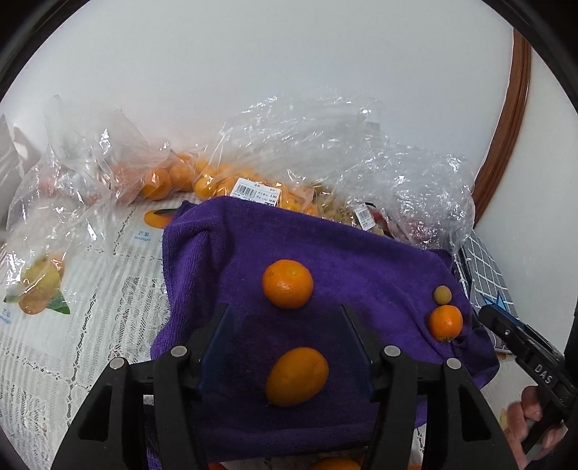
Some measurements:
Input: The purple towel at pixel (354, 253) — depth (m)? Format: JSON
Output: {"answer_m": 0.262}
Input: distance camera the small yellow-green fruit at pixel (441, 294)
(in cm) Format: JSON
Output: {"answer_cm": 24.5}
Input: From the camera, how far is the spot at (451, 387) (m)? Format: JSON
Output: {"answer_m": 0.049}
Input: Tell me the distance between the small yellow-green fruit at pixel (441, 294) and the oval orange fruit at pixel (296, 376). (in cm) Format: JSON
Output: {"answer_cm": 24.8}
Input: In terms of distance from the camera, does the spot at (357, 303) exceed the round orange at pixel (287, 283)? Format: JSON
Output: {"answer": true}
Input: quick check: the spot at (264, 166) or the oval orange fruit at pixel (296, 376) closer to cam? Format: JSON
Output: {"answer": "oval orange fruit at pixel (296, 376)"}
